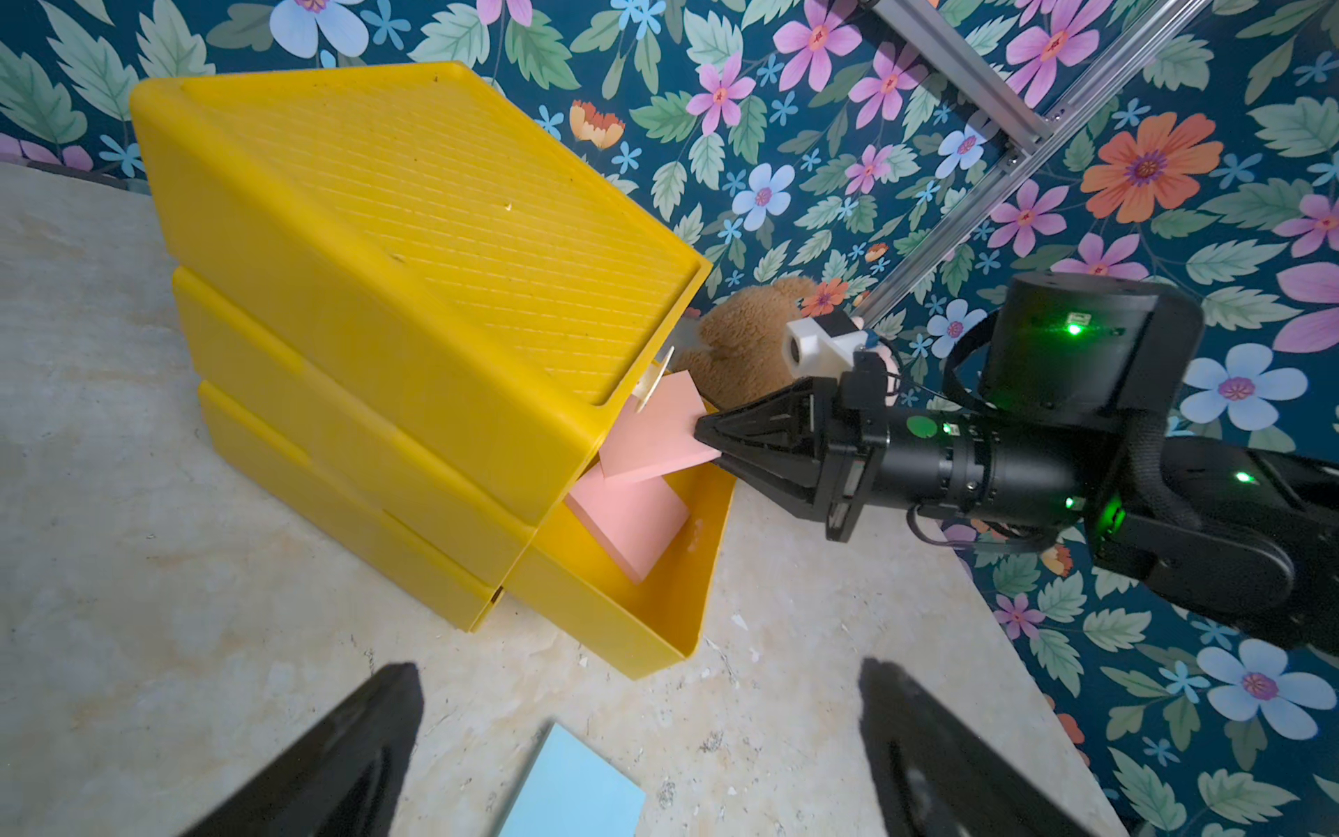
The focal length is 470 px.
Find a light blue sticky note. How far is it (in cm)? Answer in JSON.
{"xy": [574, 800], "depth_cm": 29.1}
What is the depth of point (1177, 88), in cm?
57.1
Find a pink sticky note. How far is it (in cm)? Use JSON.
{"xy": [634, 515], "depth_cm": 33.4}
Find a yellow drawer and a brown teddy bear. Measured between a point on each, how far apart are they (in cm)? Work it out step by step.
Yellow drawer: at (262, 455), depth ≈ 27.5 cm
Brown teddy bear: at (736, 367), depth ≈ 54.3 cm
Difference across the image ≈ 33.9 cm
Depth difference = 54.3 - 27.5 = 26.8 cm
Straight-line distance = √(difference across the image² + depth difference²) = √(33.9² + 26.8²) = 43.2 cm
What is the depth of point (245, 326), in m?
0.21
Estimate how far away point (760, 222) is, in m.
0.66
